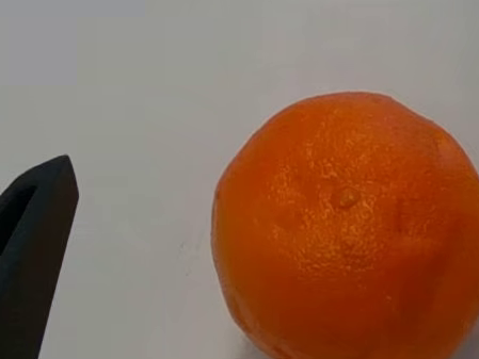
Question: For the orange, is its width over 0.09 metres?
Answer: no

